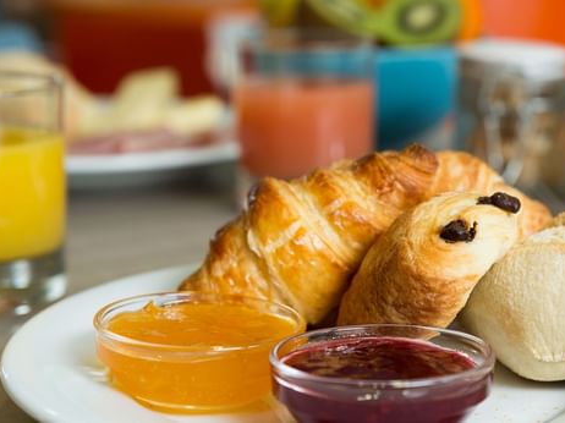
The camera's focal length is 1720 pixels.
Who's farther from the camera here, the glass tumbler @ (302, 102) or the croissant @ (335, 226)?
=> The glass tumbler.
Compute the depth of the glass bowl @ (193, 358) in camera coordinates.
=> 564 millimetres.
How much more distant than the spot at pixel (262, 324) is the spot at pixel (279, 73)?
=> 278 millimetres.
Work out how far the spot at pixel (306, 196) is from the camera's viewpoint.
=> 634 millimetres.
